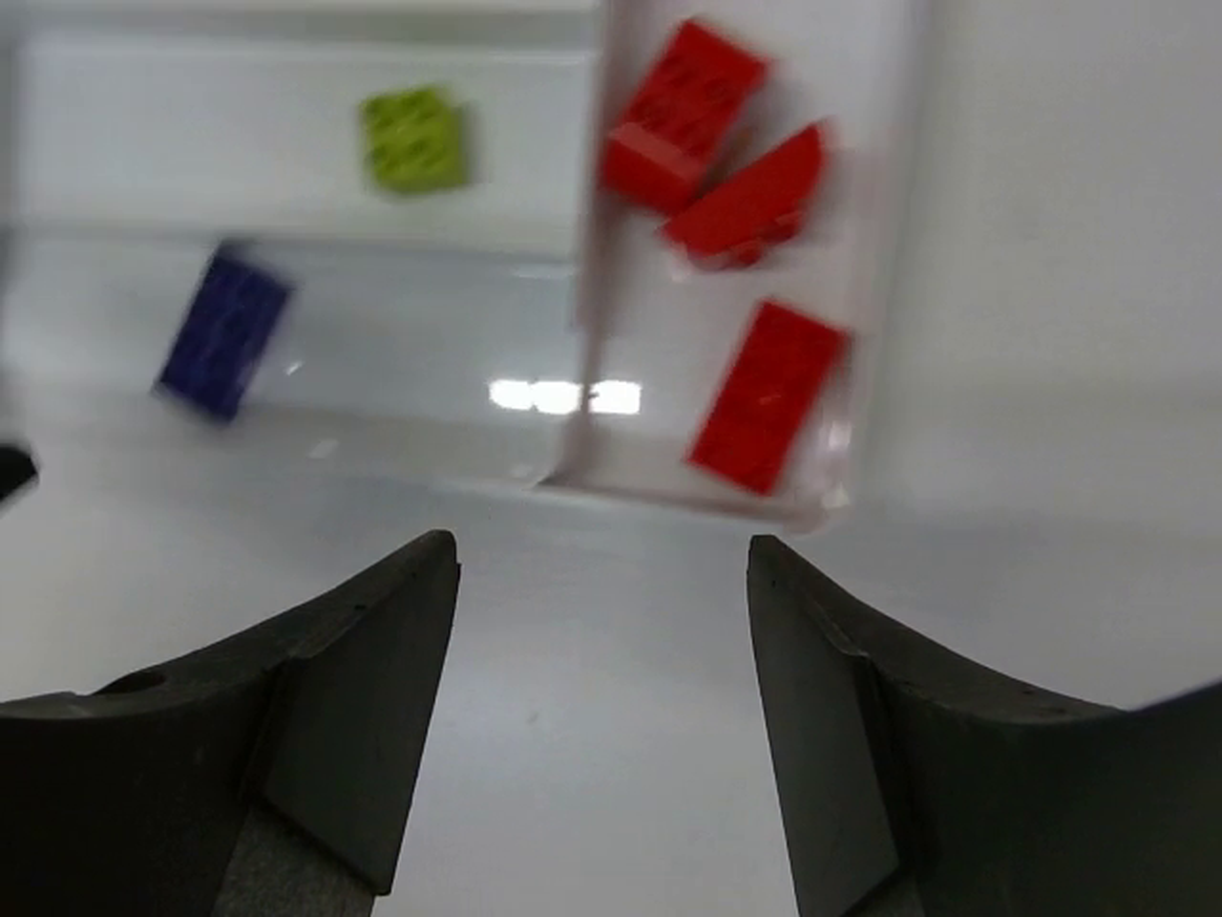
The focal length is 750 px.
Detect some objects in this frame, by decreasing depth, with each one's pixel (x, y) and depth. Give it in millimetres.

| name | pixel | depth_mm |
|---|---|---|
| blue toy block | [231, 319] | 289 |
| clear plastic tray | [527, 331] | 284 |
| green toy block | [415, 138] | 264 |
| red toy block | [785, 358] | 252 |
| red toy block | [766, 203] | 239 |
| red toy block | [669, 136] | 236 |

